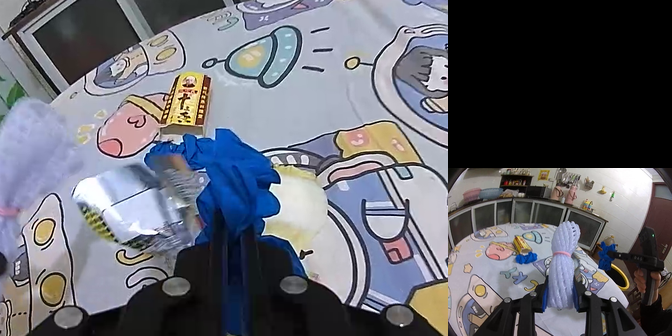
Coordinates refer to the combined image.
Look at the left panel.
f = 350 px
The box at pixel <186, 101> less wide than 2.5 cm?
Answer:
nope
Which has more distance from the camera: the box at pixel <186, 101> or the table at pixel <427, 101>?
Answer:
the box
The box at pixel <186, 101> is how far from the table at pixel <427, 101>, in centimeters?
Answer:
29.4 cm
